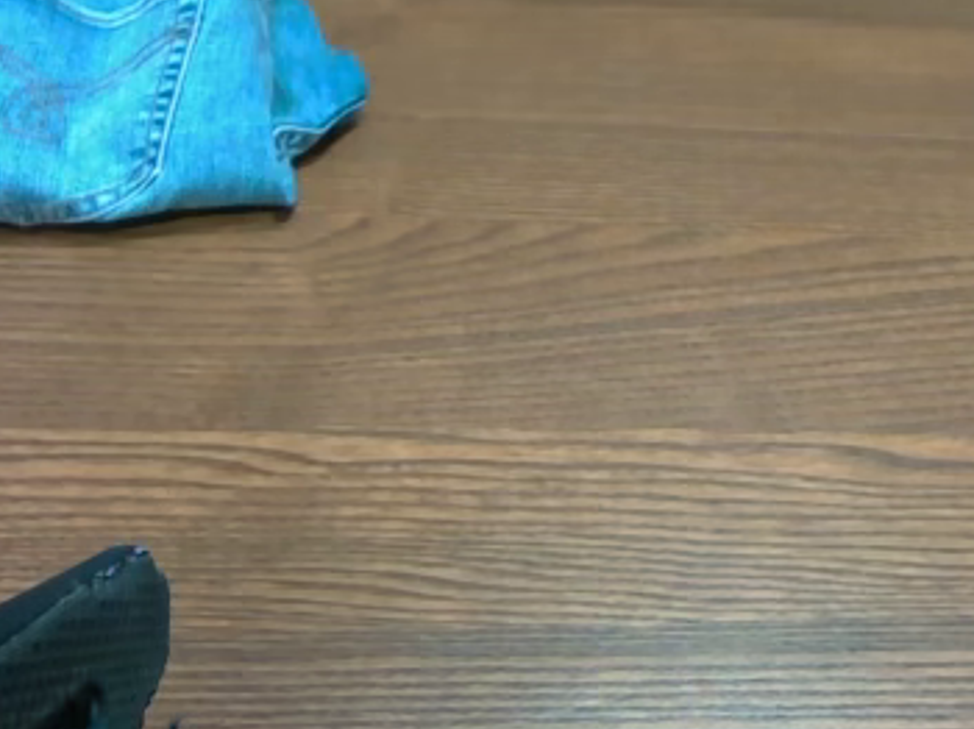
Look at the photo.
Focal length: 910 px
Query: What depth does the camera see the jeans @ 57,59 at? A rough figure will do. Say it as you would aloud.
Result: Thirty-nine centimetres.
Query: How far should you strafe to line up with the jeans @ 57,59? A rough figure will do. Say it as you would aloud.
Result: Left: twenty-three centimetres.
